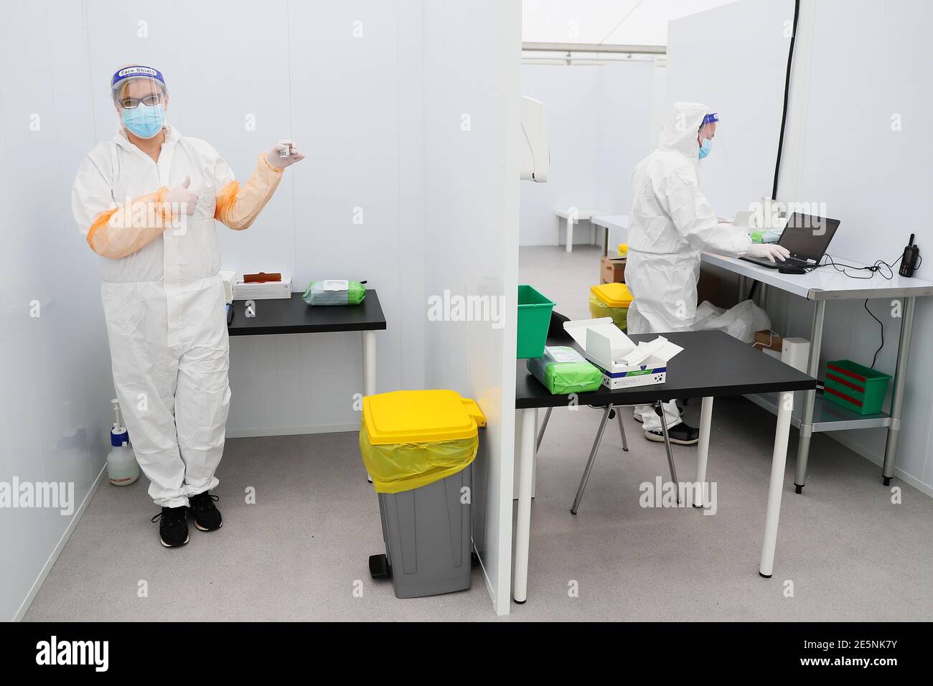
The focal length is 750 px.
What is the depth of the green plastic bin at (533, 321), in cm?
221.5
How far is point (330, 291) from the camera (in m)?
3.225
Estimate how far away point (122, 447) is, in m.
3.064
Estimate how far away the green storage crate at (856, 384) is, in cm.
319.5
